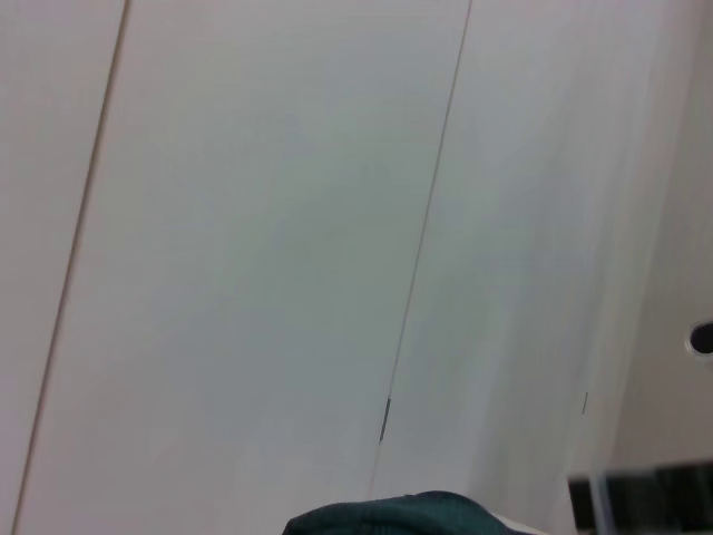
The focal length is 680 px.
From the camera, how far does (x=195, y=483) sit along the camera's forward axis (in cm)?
47.2

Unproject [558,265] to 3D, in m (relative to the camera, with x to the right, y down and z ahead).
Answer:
(0.317, -0.007, 1.030)

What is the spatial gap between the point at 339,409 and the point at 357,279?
118mm

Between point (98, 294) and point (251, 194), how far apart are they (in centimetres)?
13.1

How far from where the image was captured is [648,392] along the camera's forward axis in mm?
1571

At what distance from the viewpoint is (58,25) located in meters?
0.34

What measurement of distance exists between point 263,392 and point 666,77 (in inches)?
48.92

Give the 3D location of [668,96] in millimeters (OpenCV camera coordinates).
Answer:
(678, -370, 1452)

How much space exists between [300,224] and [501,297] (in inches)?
16.70

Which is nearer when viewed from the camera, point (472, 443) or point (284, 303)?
point (284, 303)

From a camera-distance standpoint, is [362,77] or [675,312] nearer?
[362,77]

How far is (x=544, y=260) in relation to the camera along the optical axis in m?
0.97

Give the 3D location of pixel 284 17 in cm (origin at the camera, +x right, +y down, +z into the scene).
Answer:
(-4.5, -17.6, 47.3)

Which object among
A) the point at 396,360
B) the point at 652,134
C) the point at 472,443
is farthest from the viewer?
the point at 652,134

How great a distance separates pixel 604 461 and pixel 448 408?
87.9 centimetres

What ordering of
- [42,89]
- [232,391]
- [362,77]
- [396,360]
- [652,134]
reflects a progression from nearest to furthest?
[42,89], [232,391], [362,77], [396,360], [652,134]

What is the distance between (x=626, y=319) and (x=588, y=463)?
12.47 inches

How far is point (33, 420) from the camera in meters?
0.37

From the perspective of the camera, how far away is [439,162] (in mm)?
683

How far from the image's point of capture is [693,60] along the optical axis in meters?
1.61

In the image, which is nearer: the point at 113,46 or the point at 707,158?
the point at 113,46

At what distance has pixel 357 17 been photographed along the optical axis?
540 millimetres

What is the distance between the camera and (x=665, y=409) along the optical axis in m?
1.55
